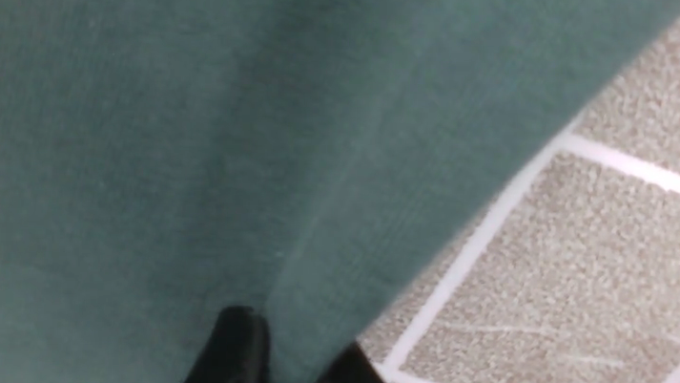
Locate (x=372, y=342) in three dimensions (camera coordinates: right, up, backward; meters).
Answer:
(0.005, -0.023, -0.136)

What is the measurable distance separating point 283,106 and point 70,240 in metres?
0.037

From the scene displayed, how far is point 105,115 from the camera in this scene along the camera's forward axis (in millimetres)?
107

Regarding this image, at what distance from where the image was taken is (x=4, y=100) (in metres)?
0.105

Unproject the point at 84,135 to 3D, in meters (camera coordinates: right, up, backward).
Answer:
(-0.033, 0.007, -0.108)

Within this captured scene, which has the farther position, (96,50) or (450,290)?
(450,290)

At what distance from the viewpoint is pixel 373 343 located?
0.136 metres

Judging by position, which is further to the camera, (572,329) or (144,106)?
(572,329)

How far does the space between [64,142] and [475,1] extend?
54mm

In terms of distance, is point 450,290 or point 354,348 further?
point 450,290

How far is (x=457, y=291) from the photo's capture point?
0.131 meters

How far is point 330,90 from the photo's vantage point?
0.105 meters

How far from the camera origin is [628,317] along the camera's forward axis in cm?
13.7

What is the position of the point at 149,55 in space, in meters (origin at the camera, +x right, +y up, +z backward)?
(-0.023, 0.016, -0.103)

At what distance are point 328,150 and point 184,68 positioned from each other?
0.021 meters

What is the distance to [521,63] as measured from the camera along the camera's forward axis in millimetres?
102

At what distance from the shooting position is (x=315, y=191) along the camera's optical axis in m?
0.111

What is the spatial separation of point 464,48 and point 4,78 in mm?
56

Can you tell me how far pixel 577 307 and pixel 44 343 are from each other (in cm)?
8.1

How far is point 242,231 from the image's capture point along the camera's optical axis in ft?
0.378
